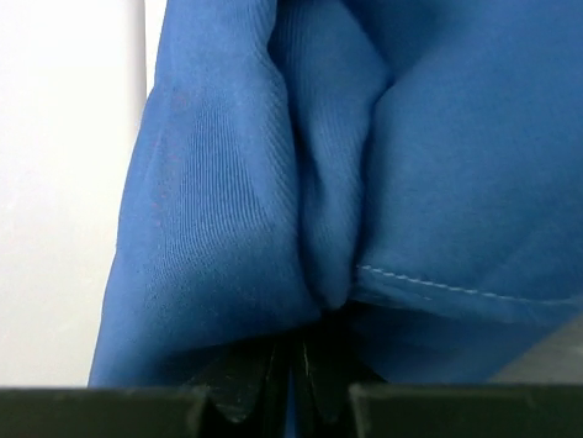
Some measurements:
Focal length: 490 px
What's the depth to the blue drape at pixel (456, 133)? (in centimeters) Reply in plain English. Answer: From the look of it, the blue drape at pixel (456, 133) is 9 cm from the camera.
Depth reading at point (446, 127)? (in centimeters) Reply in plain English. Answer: Seen from the camera, point (446, 127) lies at a depth of 9 cm.
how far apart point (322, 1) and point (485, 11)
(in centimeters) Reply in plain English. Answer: In the real scene, point (322, 1) and point (485, 11) are separated by 3 cm, point to point.
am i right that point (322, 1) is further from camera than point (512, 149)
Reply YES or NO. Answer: YES
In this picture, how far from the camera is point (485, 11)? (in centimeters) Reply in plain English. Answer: Point (485, 11) lies at roughly 9 cm from the camera.
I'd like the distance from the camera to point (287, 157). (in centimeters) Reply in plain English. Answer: From where the picture was taken, point (287, 157) is about 9 cm away.
